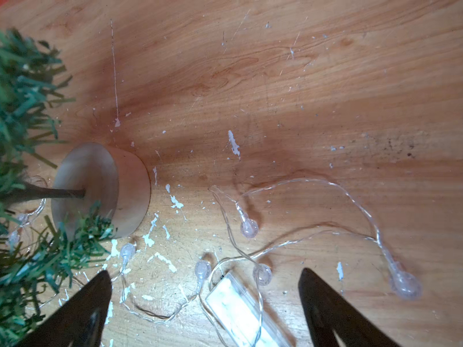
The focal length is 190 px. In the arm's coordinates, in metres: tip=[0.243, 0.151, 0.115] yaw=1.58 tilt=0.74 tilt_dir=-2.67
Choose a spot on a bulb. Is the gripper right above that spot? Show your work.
Bulb: pixel (265, 273)
Spot straight below the gripper: (247, 244)
Offset right in the image ≈ 0.016 m
Offset up in the image ≈ -0.023 m
Image right, in the arm's axes = (cos(yaw), sin(yaw)) = (cos(1.58), sin(1.58)) = (-0.009, 1.000)
Image up, in the arm's axes = (-sin(yaw), cos(yaw)) = (-1.000, -0.009)
Move = offset right * image right + offset up * image up = 0.016 * (-0.009, 1.000) + (-0.023) * (-1.000, -0.009) = (0.023, 0.016) m
Goal = tip + move = (0.243, 0.151) + (0.023, 0.016) = (0.266, 0.167) m
Distance to move = sqrt(0.023^2 + 0.016^2) = 0.028 m
Lined up (within 0.02 m)? 0.028 >= 0.02, so no
